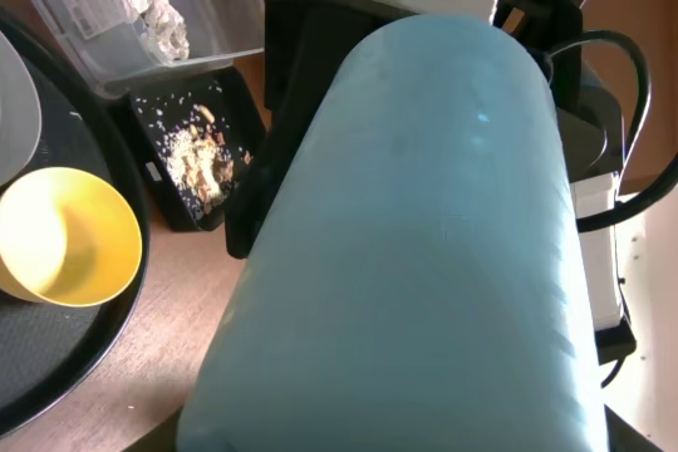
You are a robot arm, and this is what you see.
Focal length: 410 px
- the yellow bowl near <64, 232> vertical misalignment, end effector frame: 97 mm down
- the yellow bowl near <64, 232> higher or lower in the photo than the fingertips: Higher
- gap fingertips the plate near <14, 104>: 436 mm
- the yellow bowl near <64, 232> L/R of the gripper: Left
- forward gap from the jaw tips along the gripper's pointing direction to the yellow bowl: 263 mm
